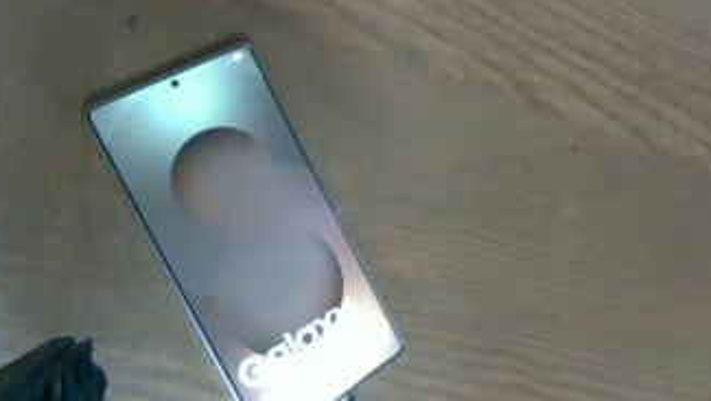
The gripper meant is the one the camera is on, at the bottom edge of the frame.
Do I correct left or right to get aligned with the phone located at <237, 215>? Left
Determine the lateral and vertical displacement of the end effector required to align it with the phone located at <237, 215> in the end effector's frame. Left 85 millimetres / down 96 millimetres
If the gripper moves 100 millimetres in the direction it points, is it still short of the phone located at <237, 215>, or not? Yep
